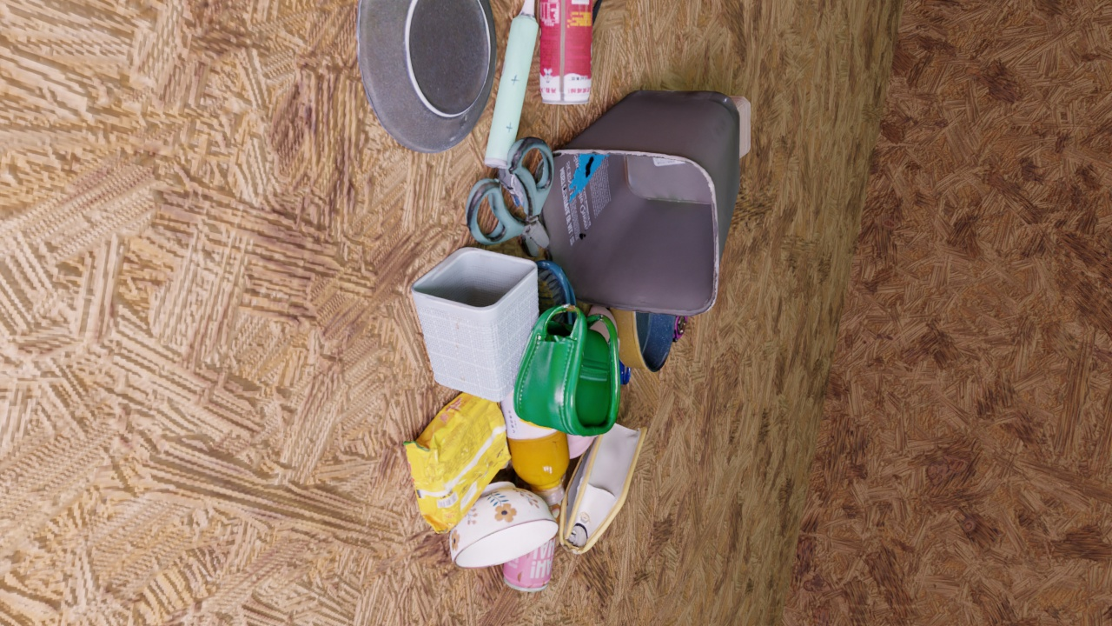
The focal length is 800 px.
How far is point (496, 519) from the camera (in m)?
0.804
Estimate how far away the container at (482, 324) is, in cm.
74.3
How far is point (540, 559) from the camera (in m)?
0.904
